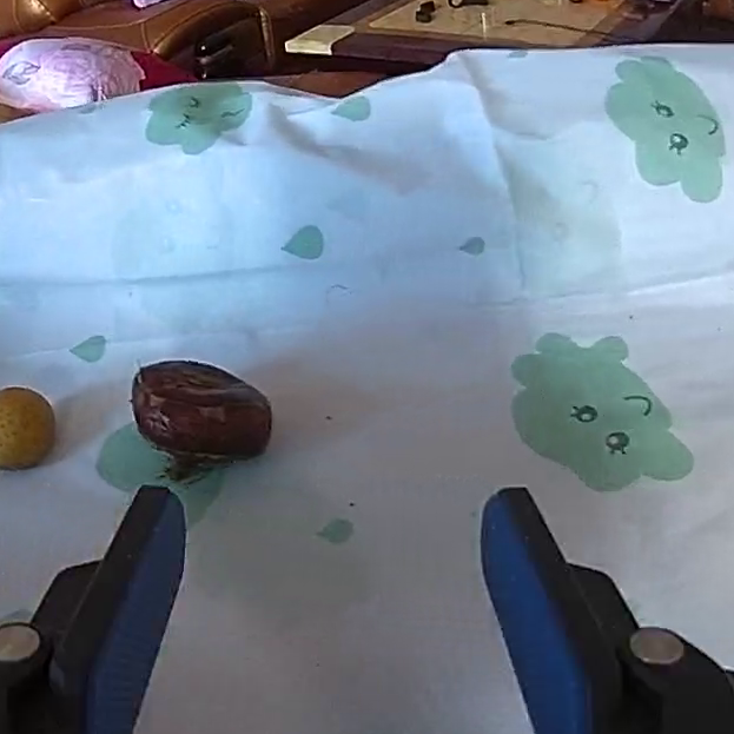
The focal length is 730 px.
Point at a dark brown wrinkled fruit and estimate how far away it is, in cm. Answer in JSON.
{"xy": [199, 412], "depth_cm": 18.8}
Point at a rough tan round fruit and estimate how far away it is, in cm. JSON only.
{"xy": [15, 429], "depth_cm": 20.7}
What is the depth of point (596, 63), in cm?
25.7
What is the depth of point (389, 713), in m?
0.141
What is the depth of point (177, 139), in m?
0.257
